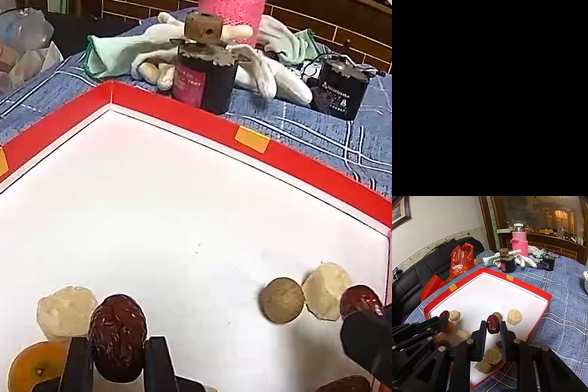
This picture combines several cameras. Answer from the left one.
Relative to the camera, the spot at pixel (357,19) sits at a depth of 40.3 inches.
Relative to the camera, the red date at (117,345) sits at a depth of 4.4 inches.
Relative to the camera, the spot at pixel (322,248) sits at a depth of 9.8 inches.
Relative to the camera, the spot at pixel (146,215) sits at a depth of 9.4 inches.
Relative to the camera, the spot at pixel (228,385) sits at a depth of 6.6 inches.
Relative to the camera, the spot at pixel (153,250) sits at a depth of 8.6 inches.
